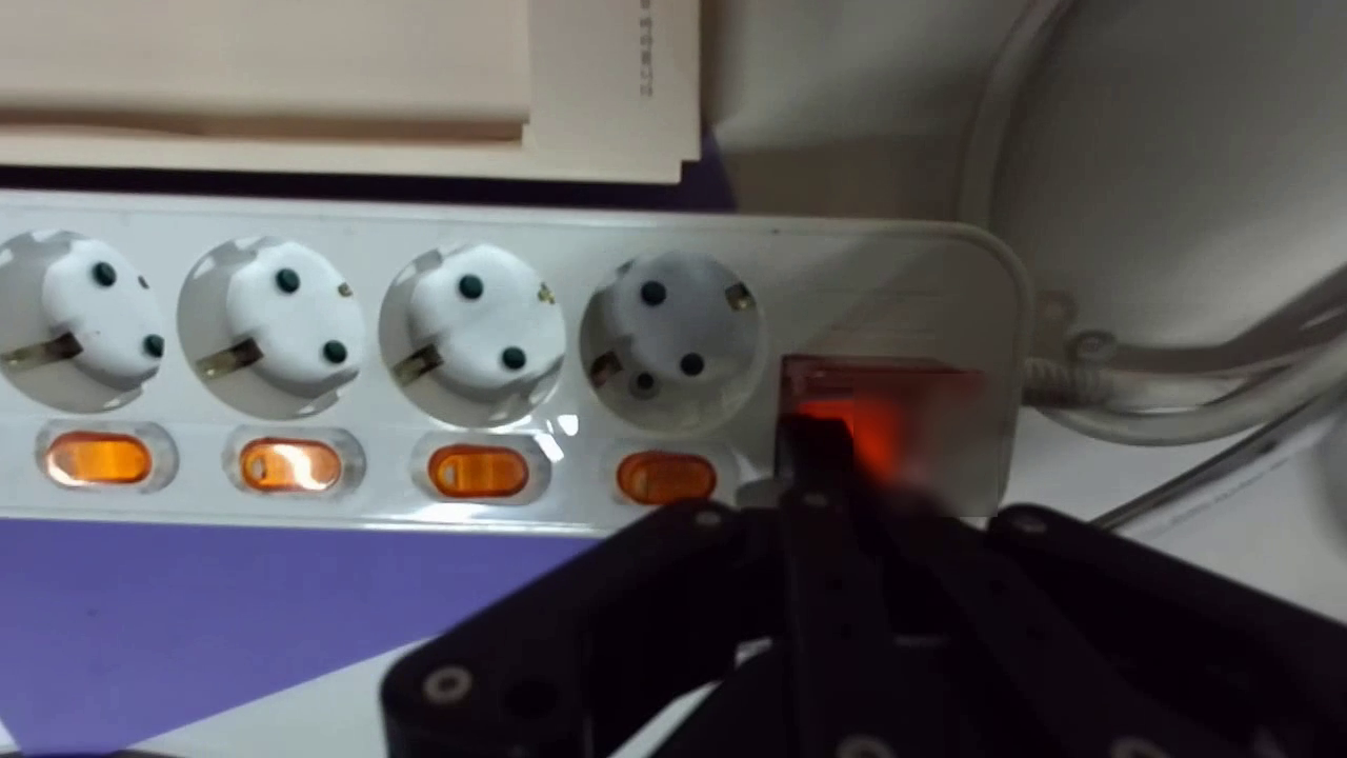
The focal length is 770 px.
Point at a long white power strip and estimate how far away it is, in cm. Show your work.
Location: (306, 301)
Endpoints: (506, 531), (517, 210)
Size in pixels = √((517 − 506)² + (531 − 210)²) = 321 px
Physical size ≈ 7.2 cm
Distance = focal length × physical size / size in pixels = 770 × 7.2 / 321 = 17.3 cm
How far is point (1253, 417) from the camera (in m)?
0.188
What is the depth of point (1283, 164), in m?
0.195
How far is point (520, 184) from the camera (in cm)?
17.0
